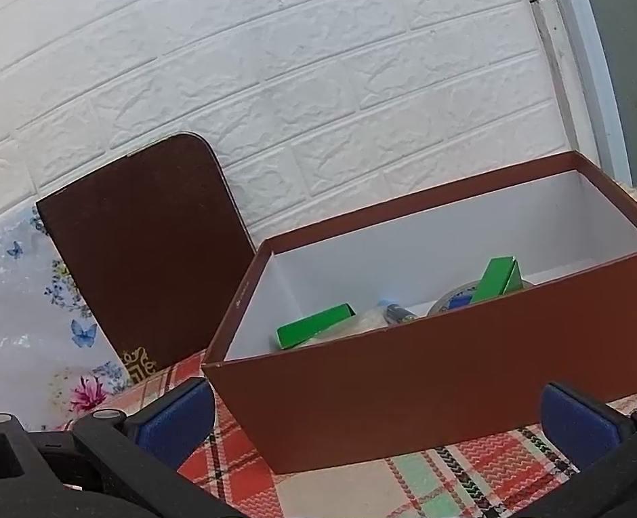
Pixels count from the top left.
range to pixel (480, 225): 408 millimeters.
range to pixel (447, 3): 577 millimeters.
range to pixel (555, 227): 396 millimeters.
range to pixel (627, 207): 274 millimeters.
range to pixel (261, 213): 588 millimeters.
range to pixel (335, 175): 599 millimeters.
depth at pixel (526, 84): 627 millimeters.
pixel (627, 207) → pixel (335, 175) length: 375 millimeters.
